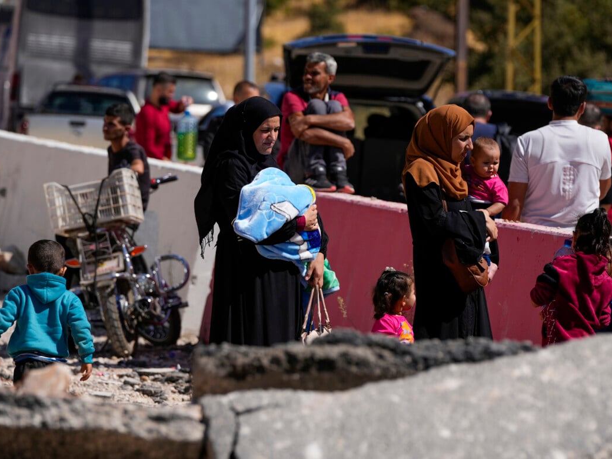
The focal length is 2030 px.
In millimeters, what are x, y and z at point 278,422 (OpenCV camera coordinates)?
(-88, 611, 6426)

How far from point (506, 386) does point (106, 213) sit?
8.62 m

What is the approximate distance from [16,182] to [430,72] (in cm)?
465

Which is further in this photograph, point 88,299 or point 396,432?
point 88,299

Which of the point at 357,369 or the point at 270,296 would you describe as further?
the point at 270,296

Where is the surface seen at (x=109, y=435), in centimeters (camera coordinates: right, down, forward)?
(-64, 67, 664)

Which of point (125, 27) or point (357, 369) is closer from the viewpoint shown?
point (357, 369)

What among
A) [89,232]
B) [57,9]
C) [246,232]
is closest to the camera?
[246,232]

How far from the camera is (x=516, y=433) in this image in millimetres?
6272

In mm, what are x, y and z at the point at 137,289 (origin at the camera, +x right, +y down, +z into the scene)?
(-1267, 450, 15338)

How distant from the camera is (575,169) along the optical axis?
40.5 ft

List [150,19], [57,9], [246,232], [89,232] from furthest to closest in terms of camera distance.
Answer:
1. [150,19]
2. [57,9]
3. [89,232]
4. [246,232]

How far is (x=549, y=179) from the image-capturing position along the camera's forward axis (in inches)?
485

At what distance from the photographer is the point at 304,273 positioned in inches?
406

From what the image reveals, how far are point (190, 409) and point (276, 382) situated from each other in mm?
309

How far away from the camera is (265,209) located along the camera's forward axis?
9743 mm

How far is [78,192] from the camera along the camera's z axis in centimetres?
1493

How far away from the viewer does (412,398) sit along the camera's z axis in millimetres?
6492

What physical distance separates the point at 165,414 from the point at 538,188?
6.15m

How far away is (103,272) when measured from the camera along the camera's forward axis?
14924 millimetres

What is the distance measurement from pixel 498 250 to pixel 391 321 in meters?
0.90

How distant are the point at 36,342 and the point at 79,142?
22964 mm

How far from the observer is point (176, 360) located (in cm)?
1580
